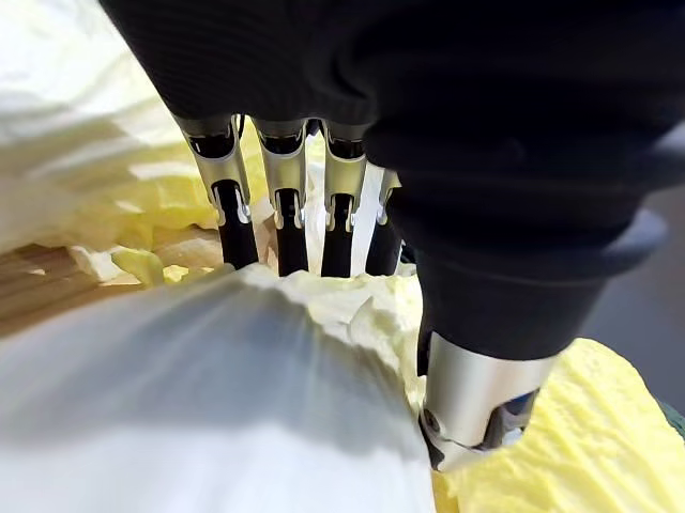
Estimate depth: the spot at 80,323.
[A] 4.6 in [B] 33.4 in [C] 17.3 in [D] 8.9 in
[A]
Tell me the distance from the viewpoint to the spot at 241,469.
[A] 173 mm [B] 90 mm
[B]
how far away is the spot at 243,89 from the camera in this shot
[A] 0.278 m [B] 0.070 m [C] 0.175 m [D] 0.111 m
[B]
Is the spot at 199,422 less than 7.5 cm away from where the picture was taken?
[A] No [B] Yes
[A]
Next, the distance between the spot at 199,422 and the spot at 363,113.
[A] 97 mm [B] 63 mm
[A]
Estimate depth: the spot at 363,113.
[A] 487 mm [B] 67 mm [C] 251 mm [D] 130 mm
[B]
